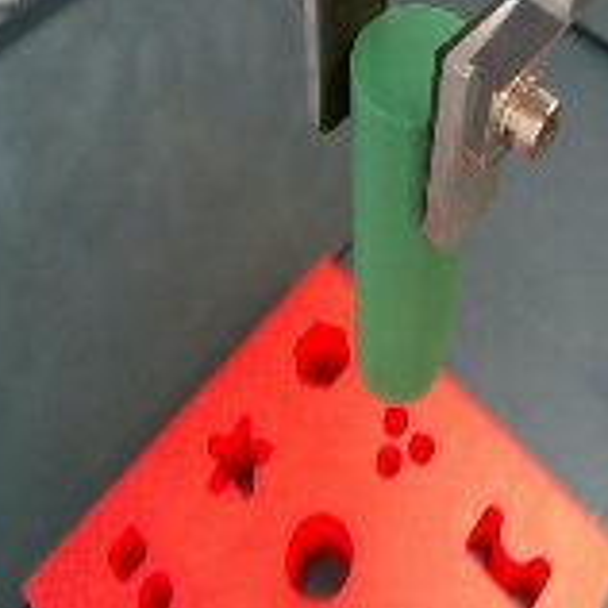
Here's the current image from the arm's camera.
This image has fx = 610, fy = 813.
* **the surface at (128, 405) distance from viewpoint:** 40.6cm.
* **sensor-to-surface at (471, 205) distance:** 13.2cm.
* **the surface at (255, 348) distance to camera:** 39.2cm.
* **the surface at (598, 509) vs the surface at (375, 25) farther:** The surface at (598, 509).
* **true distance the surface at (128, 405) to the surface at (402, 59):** 30.9cm.
